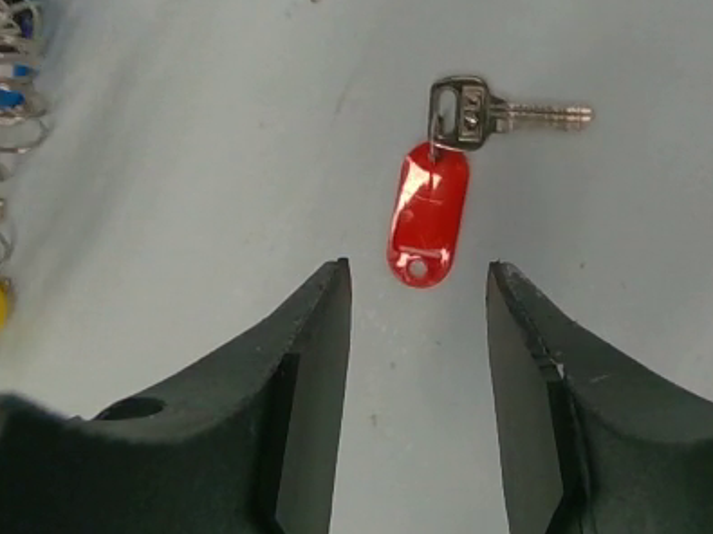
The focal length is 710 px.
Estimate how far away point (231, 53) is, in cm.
24.3
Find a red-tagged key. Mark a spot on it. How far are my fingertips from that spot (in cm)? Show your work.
Where the fingertips would meet: at (417, 275), depth ≈ 14.9 cm
Red-tagged key: at (434, 186), depth ≈ 23.1 cm
Ahead = object depth - fingertip depth = 23.1 - 14.9 = 8.2 cm
Right of the fingertips ≈ 0.5 cm
Down from the fingertips ≈ -2.0 cm
Straight-line distance = sqrt(ahead^2 + right^2 + down^2) = sqrt(8.2^2 + 0.5^2 + (-2.0)^2) = 8.5 cm
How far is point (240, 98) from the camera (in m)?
0.243
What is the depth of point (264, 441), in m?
0.070
